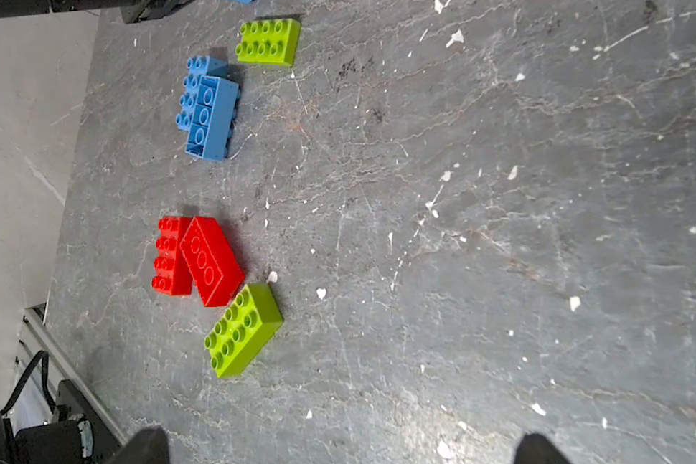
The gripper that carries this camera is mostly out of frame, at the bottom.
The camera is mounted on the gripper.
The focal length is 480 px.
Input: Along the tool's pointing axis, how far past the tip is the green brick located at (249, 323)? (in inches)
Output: About 7.5 inches.
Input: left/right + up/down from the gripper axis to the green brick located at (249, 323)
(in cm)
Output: Left: 6.1 centimeters, down: 14.4 centimeters.
